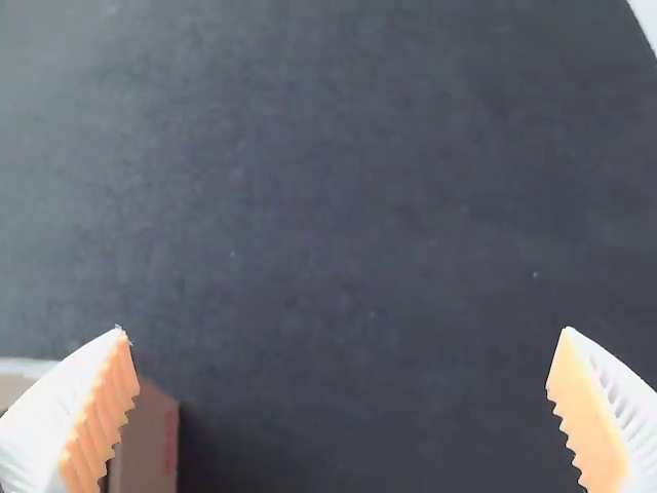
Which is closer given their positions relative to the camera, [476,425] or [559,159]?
[476,425]

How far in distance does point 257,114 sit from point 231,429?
0.268 m

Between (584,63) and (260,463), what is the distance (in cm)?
46.2

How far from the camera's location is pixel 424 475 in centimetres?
32.0

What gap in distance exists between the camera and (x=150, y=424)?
30.0 centimetres

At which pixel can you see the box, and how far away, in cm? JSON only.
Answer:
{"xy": [145, 445], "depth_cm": 28.9}

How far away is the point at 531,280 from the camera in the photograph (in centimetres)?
37.6

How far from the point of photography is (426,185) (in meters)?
0.421

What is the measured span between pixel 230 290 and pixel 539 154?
264 millimetres

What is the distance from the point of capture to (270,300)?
386 millimetres

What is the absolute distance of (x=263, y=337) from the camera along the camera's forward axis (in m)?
0.373

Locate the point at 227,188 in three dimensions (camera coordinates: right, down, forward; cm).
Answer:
(-8.5, -5.5, 43.6)

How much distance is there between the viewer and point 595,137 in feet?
1.421

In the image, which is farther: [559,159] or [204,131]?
[204,131]

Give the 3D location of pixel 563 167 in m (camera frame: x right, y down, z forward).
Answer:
(0.183, -0.073, 0.420)

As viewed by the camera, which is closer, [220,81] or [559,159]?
[559,159]

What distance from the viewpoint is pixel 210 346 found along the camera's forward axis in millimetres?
373

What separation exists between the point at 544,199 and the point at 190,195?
0.277 meters
